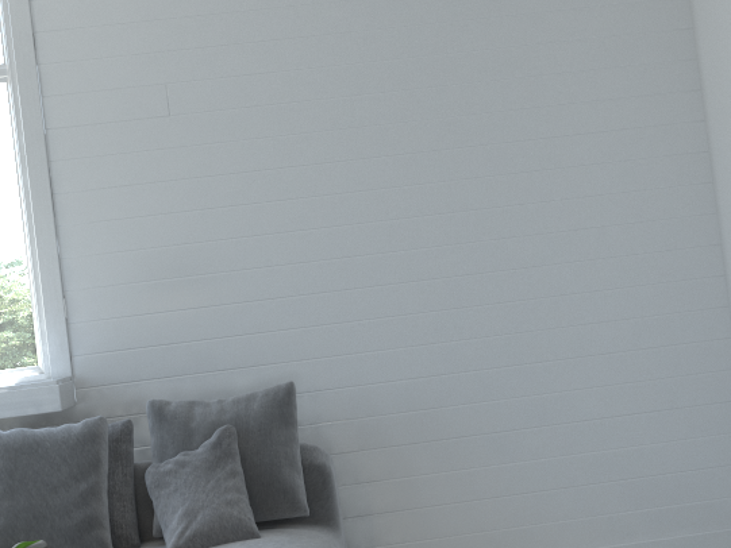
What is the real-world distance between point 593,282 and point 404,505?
1.36 metres

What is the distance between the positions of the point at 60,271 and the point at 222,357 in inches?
32.4

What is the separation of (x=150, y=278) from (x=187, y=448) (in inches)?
35.5

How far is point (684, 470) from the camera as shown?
18.2 ft

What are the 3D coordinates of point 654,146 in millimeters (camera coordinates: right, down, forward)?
(1365, -603, 5589)

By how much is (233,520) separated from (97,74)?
2167mm

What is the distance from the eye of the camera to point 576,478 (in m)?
5.54

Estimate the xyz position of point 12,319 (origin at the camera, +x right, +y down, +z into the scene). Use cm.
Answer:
(-160, 21, 554)

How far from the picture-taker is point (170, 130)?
5.52m

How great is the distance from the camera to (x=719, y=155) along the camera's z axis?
5.45 metres

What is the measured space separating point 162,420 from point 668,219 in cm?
249

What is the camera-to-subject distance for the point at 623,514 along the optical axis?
18.2ft

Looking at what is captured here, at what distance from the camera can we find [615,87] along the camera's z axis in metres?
5.59

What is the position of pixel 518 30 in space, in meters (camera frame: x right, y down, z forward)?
(0.72, -1.14, 5.58)

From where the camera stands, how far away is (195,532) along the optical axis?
4.58 meters

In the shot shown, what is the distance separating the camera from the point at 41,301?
5498mm

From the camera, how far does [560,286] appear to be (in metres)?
5.56

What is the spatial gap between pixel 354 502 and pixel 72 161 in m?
2.02
